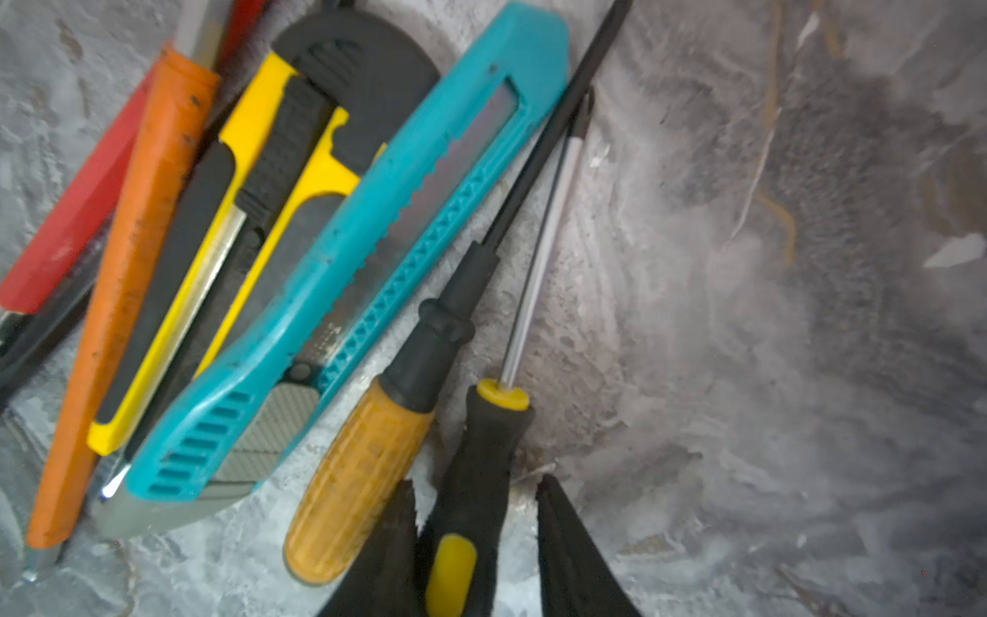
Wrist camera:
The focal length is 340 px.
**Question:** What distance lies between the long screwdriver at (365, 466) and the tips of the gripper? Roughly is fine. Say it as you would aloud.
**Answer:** Three centimetres

